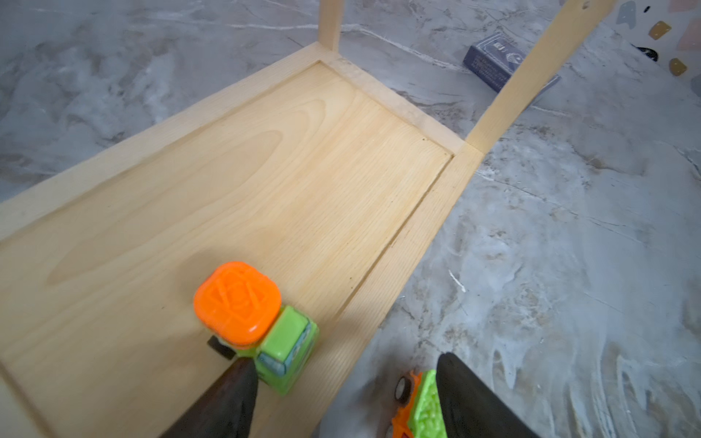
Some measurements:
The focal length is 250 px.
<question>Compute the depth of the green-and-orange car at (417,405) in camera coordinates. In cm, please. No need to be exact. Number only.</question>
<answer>12</answer>
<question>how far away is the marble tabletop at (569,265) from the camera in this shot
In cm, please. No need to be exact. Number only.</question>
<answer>20</answer>
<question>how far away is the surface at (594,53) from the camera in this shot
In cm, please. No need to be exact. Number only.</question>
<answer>35</answer>
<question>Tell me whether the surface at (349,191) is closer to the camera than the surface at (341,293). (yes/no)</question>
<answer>no</answer>
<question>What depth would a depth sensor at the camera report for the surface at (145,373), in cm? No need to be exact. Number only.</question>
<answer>12</answer>
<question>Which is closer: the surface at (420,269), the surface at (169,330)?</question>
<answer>surface at (169,330)</answer>
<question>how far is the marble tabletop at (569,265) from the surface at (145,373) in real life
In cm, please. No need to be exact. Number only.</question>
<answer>29</answer>
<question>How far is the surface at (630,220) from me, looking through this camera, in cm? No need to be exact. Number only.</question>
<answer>23</answer>
